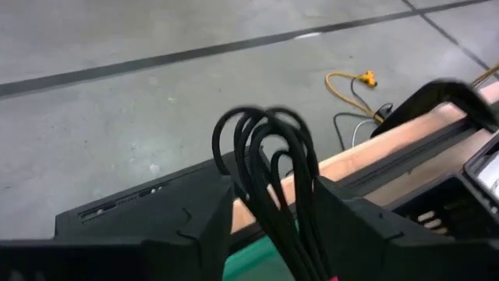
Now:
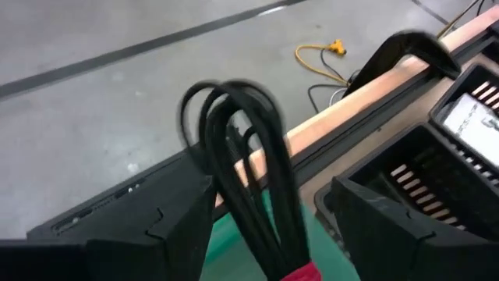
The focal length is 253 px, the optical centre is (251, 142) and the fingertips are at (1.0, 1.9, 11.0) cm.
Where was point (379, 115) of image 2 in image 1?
[411, 159]
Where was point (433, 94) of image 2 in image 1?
[469, 144]
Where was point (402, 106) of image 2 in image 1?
[436, 152]
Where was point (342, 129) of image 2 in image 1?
[373, 168]
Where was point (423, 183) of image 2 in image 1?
[451, 233]
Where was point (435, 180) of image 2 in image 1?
[464, 233]
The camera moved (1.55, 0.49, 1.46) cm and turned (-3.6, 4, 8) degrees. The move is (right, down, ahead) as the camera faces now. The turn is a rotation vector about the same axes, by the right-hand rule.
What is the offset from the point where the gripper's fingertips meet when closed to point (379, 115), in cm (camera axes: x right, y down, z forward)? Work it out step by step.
Match in image 1: (411, 159)
Lens distortion: small
Corrected for the turn = (411, 159) rotated by (3.6, -4, -8) degrees = (387, 122)
Shift in x = 387 - 379 = 8 px, too small to triangulate
Depth by eye ~ 22.3 cm
Right of the camera = (x - centre x) * depth / focal length = (379 - 251) * 22.3 / 253 = 11.3 cm
Down from the camera = (y - centre y) * depth / focal length = (115 - 142) * 22.3 / 253 = -2.4 cm
Offset = (right, down, depth) - fingertips = (11.3, -2.4, 22.3) - (1.0, 1.9, 11.0) = (10.3, -4.3, 11.3) cm
Would closing now pinch that exact spot? no
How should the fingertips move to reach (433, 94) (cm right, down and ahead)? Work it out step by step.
Match in image 1: (469, 144)
Lens distortion: small
Corrected for the turn = (469, 144) rotated by (3.6, -4, -8) degrees = (438, 101)
Shift in y = 101 - 94 = 7 px, too small to triangulate
Depth by eye ~ 25.0 cm
Right of the camera ~ 18.2 cm
Down from the camera ~ -4.9 cm
Offset = (right, down, depth) - fingertips = (18.2, -4.9, 25.0) - (1.0, 1.9, 11.0) = (17.2, -6.8, 14.0) cm
Would closing now pinch that exact spot? no
